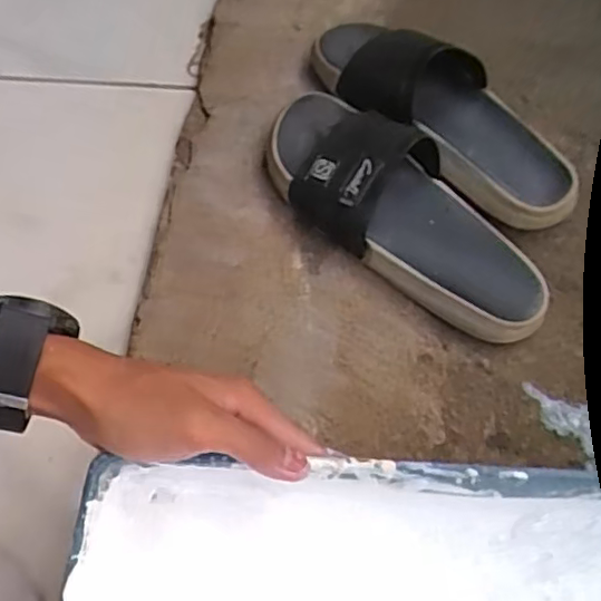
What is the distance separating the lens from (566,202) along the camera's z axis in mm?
533

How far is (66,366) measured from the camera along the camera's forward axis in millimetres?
322

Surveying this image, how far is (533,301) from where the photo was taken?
0.482 m

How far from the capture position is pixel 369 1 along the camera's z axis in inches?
27.97

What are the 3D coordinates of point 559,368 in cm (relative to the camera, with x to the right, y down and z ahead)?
(19.2, 5.1, 48.7)

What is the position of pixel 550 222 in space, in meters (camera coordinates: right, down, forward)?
(0.203, -0.063, 0.532)

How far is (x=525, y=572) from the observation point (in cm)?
37.9

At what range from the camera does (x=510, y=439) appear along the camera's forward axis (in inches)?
17.95

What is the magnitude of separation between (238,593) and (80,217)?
34.7 centimetres

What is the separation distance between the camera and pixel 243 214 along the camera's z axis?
52.7 cm

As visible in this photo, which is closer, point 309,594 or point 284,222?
point 309,594

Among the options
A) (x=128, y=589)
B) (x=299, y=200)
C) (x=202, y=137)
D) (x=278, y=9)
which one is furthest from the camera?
(x=278, y=9)

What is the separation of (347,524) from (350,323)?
16.0 cm

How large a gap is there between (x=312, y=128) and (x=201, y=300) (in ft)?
0.583

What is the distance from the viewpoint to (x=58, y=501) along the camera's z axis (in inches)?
17.70

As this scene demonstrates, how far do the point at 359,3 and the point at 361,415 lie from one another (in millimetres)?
468

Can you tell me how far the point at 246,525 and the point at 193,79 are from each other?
0.440m

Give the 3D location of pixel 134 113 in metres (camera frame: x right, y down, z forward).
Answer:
(-0.157, -0.177, 0.621)

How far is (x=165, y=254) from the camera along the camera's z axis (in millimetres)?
511

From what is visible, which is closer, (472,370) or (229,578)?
(229,578)

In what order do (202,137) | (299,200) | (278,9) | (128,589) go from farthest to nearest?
(278,9), (202,137), (299,200), (128,589)

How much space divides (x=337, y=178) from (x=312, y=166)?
25 mm

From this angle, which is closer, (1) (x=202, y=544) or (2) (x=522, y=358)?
(1) (x=202, y=544)
